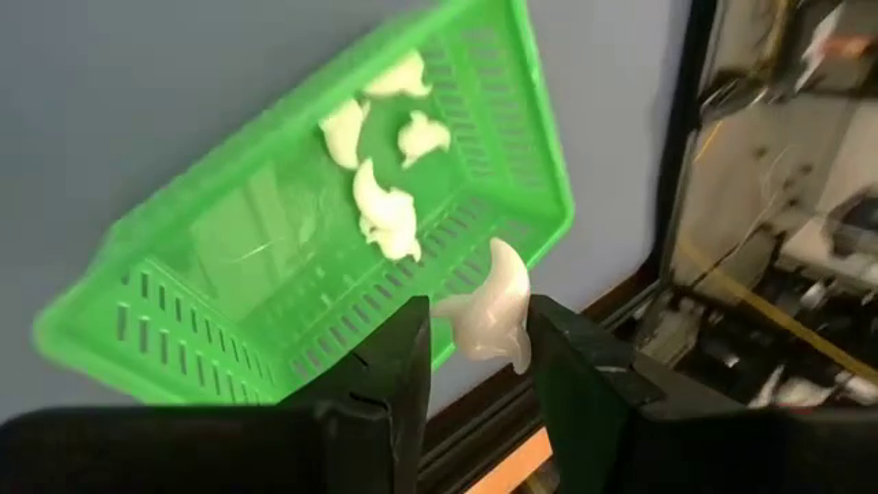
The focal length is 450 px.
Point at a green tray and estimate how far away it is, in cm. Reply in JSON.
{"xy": [207, 294], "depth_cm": 16.7}
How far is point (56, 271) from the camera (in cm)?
13.6
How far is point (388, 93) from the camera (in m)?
0.173
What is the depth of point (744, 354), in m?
1.933
